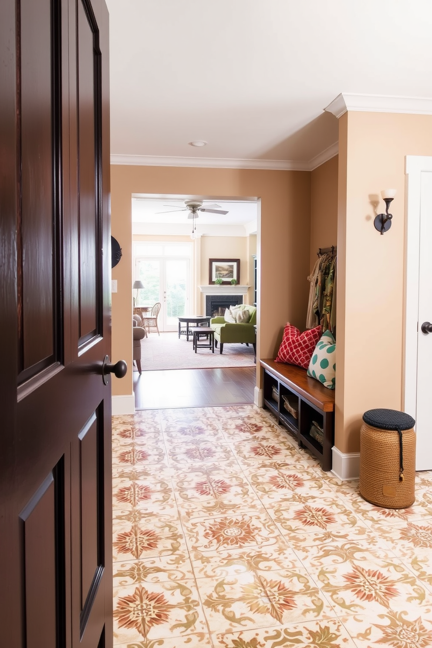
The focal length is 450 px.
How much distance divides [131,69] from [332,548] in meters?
2.76

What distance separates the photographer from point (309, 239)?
183 inches

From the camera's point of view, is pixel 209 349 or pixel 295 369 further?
pixel 209 349

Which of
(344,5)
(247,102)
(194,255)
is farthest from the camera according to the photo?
(194,255)

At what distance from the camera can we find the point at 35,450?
640 mm

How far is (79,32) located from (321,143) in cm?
327

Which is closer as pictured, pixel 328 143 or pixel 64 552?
pixel 64 552

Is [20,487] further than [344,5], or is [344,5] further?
[344,5]

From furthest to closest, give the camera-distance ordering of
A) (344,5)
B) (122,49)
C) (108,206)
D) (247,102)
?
(247,102)
(122,49)
(344,5)
(108,206)

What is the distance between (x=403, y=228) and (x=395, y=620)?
7.28ft

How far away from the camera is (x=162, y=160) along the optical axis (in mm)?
4305

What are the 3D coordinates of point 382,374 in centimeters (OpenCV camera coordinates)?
(112, 34, 302)

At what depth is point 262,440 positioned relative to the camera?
377cm

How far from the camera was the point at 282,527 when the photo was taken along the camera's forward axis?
241 centimetres

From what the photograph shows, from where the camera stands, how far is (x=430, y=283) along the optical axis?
3.01 metres

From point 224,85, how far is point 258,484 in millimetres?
2509

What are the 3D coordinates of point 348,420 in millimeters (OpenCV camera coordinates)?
(886, 647, 3002)

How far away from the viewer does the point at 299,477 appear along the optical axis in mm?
3049

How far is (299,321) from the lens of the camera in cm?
471

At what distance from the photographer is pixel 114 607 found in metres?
1.80

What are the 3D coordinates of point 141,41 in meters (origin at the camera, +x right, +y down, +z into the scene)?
(-0.37, -1.40, 2.23)

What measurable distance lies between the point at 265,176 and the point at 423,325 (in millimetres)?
2320

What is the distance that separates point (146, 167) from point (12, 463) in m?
4.18
